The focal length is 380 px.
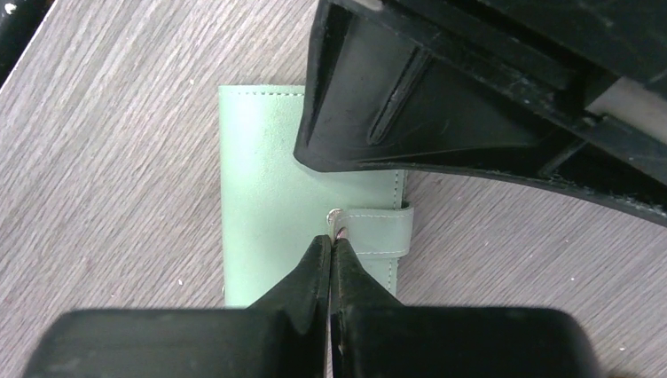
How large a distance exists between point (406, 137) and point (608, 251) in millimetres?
138

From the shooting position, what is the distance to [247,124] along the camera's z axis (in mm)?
145

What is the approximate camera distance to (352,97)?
107 millimetres

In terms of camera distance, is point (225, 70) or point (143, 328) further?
point (225, 70)

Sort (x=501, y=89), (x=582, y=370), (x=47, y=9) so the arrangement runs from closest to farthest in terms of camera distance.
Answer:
1. (x=582, y=370)
2. (x=501, y=89)
3. (x=47, y=9)

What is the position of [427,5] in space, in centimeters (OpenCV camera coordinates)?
(1.6, -3.1, 6.5)

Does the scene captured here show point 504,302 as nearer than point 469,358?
No

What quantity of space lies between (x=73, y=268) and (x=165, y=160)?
0.236 ft

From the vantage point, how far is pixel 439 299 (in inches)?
7.34

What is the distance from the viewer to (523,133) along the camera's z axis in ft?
0.307

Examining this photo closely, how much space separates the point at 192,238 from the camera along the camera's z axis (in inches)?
6.94

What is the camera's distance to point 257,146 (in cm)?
14.7

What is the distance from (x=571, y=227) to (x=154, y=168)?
192 mm

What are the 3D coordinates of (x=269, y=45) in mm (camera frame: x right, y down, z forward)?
(-26, -58, 156)

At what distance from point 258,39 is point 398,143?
0.079m

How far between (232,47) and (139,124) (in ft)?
0.169

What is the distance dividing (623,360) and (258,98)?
22.6cm

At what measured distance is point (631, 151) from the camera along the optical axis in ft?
0.208

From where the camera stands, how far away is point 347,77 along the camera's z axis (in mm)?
102

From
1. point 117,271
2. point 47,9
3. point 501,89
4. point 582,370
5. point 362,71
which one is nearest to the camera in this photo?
point 582,370

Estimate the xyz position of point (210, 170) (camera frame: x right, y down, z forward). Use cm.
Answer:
(-5.4, -0.8, 16.8)

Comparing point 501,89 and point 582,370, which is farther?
point 501,89

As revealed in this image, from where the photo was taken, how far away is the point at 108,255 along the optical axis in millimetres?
178
